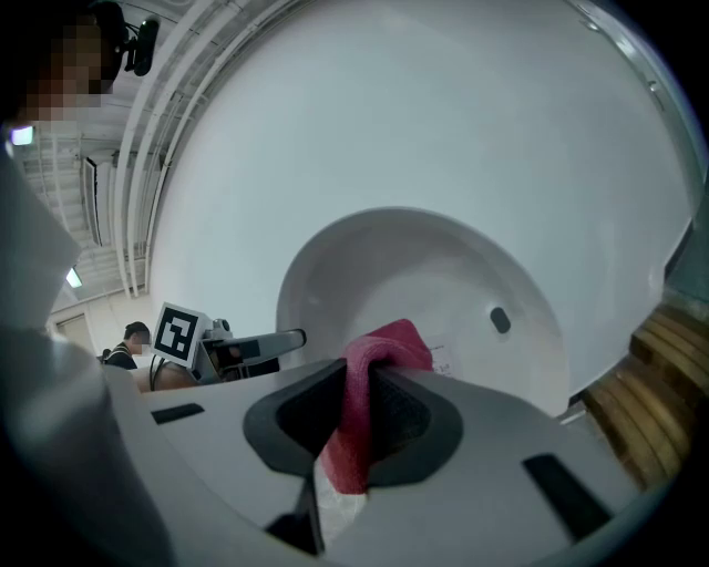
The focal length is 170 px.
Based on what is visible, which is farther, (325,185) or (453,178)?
(325,185)

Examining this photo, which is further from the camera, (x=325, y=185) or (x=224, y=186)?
(x=224, y=186)

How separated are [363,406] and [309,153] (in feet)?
2.114

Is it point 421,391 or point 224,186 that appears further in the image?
point 224,186

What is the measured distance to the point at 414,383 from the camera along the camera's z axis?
71mm

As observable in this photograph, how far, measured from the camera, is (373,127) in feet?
1.269

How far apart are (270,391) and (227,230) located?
0.798 metres

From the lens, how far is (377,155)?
1.328ft

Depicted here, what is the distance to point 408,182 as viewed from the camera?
397 mm

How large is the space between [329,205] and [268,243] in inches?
10.00

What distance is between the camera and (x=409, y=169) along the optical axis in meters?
0.388

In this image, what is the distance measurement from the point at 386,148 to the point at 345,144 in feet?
0.424

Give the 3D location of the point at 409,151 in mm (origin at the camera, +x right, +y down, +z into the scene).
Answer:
(147, -353, 376)

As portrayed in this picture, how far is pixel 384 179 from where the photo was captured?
1.359ft

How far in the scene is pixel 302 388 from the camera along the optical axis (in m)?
0.067

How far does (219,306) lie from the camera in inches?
25.96

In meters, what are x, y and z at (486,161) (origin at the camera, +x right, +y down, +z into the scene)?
(0.344, -0.314, 0.312)
